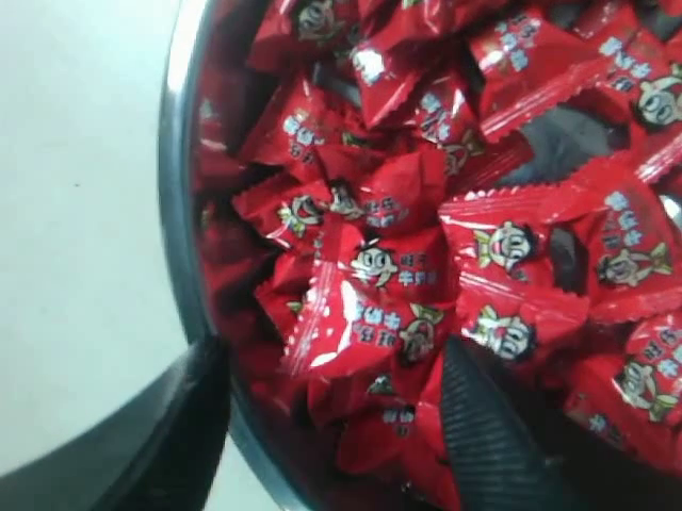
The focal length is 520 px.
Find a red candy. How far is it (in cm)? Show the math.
Pixel: (515, 52)
Edge pixels: (499, 20), (550, 108)
Size in the image = sqrt((550 - 499)^2 + (108 - 20)^2) = 102 px
Actual size ≈ 2.4 cm
Depth = focal length * actual size / size in the image = 520 * 2.4 / 102 = 12.2 cm
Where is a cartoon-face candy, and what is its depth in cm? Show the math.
Pixel: (373, 263)
Edge pixels: (359, 249), (388, 279)
Size in the image = sqrt((388 - 359)^2 + (279 - 249)^2) = 42 px
Actual size ≈ 1.1 cm
Depth = focal length * actual size / size in the image = 520 * 1.1 / 42 = 13.6 cm
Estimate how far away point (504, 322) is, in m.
0.127
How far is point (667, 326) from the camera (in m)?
0.126
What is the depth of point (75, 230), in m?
0.190
